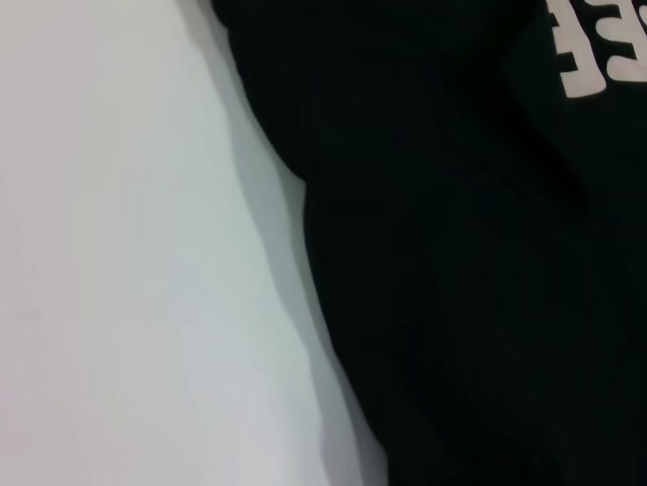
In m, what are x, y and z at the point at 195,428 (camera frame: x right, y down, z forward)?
(-0.036, 0.054, 0.182)

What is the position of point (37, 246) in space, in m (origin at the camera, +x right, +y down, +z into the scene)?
(-0.083, 0.000, 0.185)

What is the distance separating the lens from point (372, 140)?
0.227 m

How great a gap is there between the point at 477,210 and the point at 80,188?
0.142 metres

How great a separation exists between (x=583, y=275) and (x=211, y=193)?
0.146 m

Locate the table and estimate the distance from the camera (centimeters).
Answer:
(132, 253), 19.2 centimeters

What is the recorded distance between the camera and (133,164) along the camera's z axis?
0.199m

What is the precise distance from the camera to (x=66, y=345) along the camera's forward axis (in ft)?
0.586

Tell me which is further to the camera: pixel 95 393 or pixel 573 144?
pixel 573 144

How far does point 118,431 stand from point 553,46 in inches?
8.89

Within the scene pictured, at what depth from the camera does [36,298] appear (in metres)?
0.181

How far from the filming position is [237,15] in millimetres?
228

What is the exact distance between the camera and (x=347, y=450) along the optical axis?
7.77 inches

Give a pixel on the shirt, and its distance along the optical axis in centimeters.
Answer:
[455,262], 22.1 centimeters

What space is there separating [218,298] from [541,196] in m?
0.138

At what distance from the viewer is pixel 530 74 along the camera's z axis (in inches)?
10.03

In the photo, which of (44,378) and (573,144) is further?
(573,144)

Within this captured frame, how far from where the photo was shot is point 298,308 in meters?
0.207
